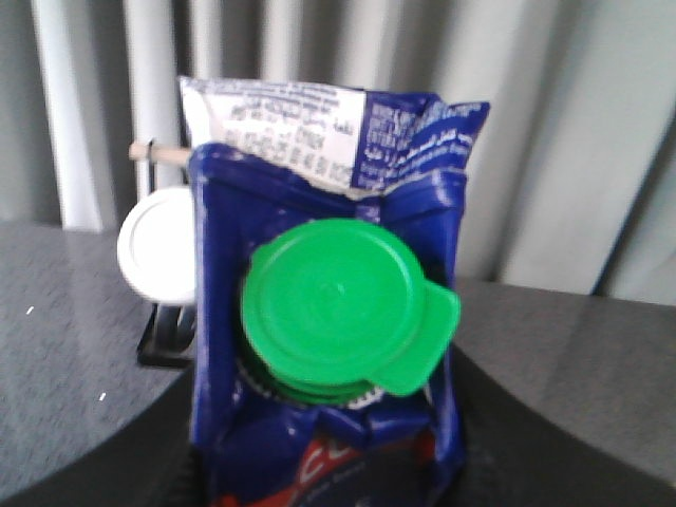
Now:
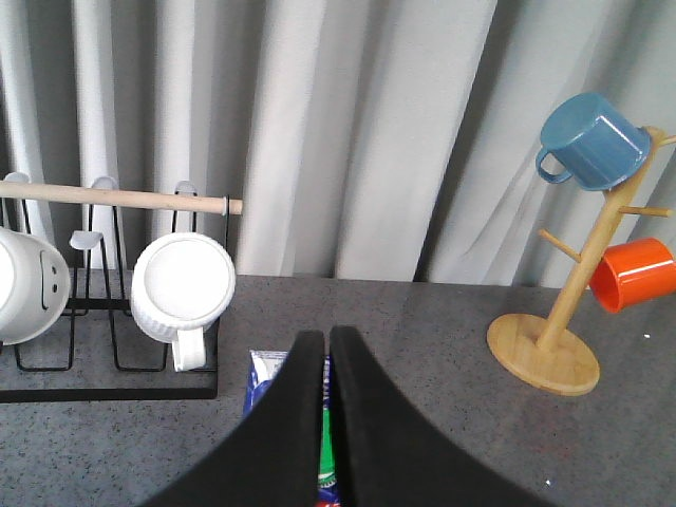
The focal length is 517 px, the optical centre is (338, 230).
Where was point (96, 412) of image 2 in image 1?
hidden
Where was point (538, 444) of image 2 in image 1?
out of view
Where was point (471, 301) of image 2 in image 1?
[665, 322]
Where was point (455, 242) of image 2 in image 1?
[647, 253]
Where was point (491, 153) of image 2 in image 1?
out of view
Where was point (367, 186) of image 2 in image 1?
[550, 184]
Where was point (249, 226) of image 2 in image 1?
hidden
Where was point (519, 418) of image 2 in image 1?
out of view
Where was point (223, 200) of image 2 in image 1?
hidden
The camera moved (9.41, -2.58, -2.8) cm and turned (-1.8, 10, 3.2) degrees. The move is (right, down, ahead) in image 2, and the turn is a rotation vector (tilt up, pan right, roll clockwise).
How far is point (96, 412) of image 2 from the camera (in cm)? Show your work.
Same point in image 1: hidden, so can't triangulate
Depth by eye ≈ 44.8 cm
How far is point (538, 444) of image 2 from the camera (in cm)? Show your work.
Same point in image 1: out of view, so can't triangulate
Depth by eye ≈ 50.2 cm
